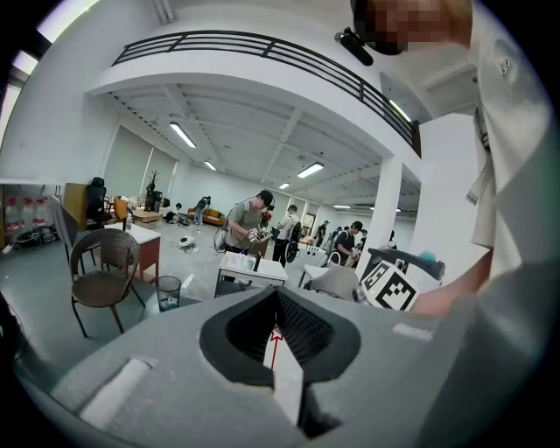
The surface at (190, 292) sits 1.57 m from the camera.
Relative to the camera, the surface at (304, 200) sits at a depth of 4.84 m.
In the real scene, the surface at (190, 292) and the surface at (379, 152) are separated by 3.45 m, point to point.
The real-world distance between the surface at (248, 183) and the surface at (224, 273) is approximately 4.38 m.
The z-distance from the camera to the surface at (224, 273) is 1.18 m.
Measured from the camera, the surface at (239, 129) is 2.30 m away.
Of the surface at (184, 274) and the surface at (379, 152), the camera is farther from the surface at (184, 274).
